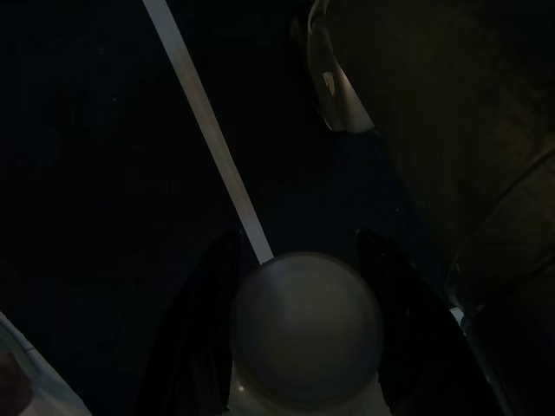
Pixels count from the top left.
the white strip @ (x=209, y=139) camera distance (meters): 0.30
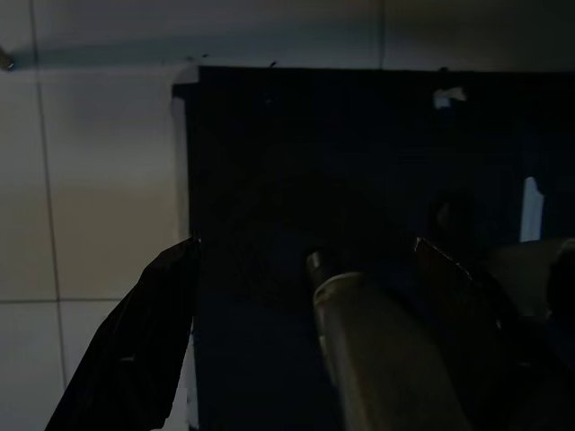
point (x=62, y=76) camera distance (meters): 0.56
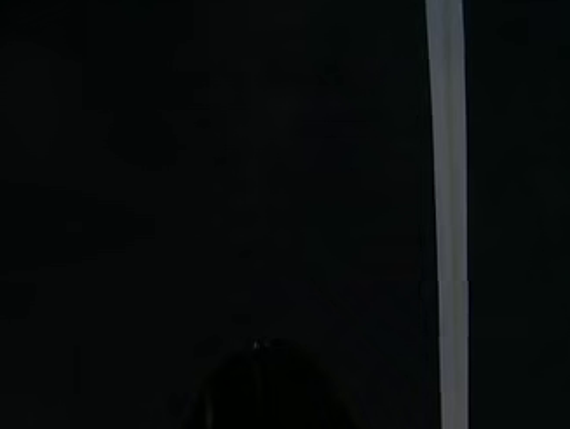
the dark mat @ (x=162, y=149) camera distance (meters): 0.46
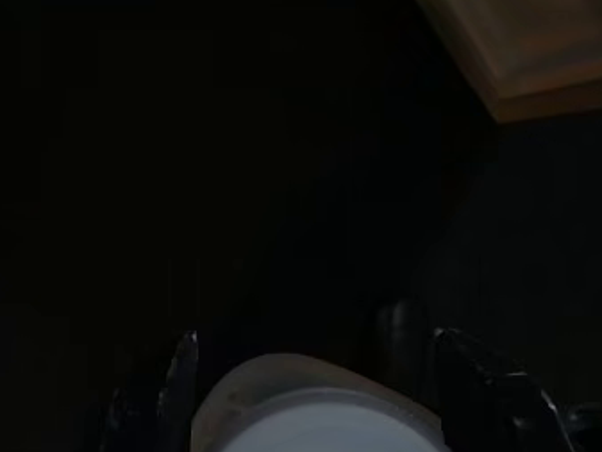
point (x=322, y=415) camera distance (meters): 0.08
